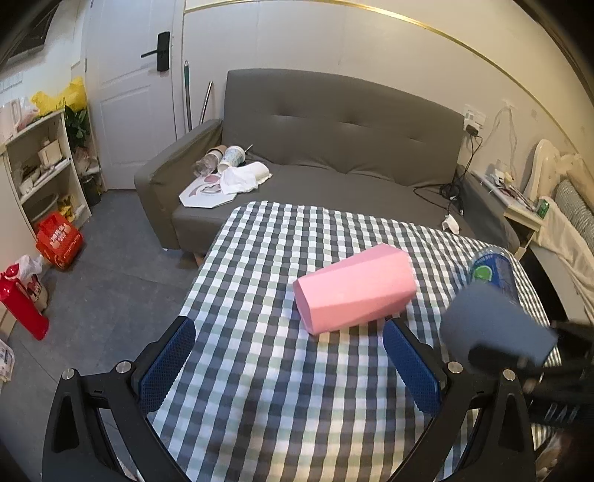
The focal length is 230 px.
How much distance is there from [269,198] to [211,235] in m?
0.229

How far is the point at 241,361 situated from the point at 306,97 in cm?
100.1

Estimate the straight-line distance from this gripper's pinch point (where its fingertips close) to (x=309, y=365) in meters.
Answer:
0.072

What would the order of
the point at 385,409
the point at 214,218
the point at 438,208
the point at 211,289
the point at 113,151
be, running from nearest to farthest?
1. the point at 385,409
2. the point at 211,289
3. the point at 214,218
4. the point at 438,208
5. the point at 113,151

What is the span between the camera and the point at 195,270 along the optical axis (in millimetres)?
910

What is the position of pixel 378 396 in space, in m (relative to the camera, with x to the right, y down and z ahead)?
(0.074, 0.117, 0.151)

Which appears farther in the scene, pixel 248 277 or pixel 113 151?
pixel 113 151

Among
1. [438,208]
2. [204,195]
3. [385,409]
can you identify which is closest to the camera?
[385,409]

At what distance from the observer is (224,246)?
26.6 centimetres

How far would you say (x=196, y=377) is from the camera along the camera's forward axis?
0.153m

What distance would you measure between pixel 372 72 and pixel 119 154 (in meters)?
1.636

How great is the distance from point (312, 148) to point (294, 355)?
936mm

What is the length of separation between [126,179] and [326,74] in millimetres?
1483

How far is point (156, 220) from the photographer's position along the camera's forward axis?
69.7cm

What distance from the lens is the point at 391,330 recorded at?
9.9 centimetres

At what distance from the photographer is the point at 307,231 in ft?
0.976

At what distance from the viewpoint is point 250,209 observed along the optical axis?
32.8cm

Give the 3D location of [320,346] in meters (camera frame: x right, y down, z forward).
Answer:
(0.028, 0.080, 0.185)

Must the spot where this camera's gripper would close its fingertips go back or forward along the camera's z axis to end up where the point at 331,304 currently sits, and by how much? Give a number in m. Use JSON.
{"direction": "forward", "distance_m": 0.034}

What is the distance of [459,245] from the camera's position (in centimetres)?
31.0

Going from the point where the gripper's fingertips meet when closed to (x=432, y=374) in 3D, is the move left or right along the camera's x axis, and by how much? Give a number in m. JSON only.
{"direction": "right", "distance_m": 0.052}

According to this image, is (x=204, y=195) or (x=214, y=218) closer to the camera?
(x=214, y=218)

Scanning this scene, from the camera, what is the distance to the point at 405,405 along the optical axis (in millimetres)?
142

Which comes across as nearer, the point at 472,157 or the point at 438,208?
the point at 438,208

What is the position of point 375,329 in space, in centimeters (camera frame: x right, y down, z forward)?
(8.3, 7.2, 19.9)

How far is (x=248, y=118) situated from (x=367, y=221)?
84.8 cm

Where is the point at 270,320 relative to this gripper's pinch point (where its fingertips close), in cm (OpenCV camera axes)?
(-1.6, 2.5, 7.0)
